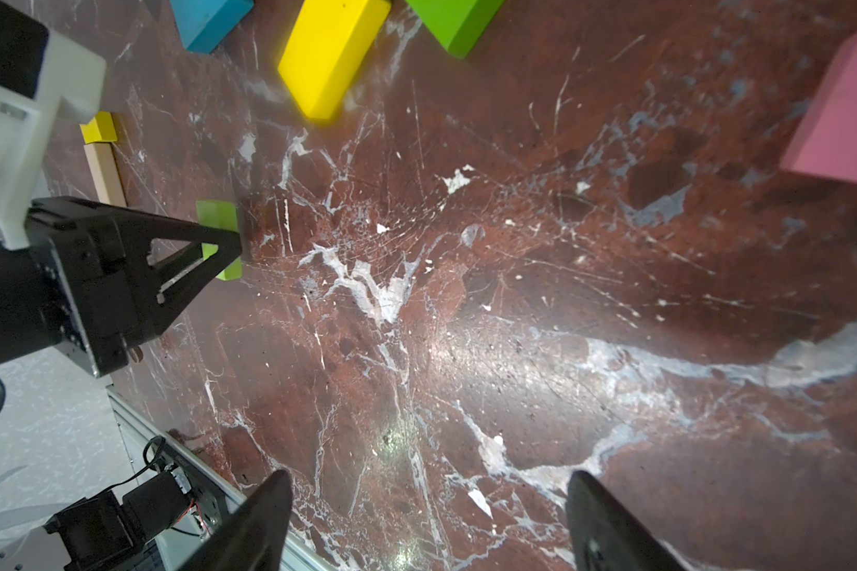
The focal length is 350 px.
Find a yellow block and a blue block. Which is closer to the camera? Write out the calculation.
Yellow block: pixel (347, 4), depth ≈ 14.5 cm
Blue block: pixel (212, 2), depth ≈ 19.2 cm
Depths: 14.5 < 19.2
Closer: yellow block
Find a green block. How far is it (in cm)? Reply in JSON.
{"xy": [457, 0], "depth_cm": 12.1}
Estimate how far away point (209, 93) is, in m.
0.240
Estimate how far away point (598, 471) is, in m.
0.152
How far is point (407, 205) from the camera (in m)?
0.172
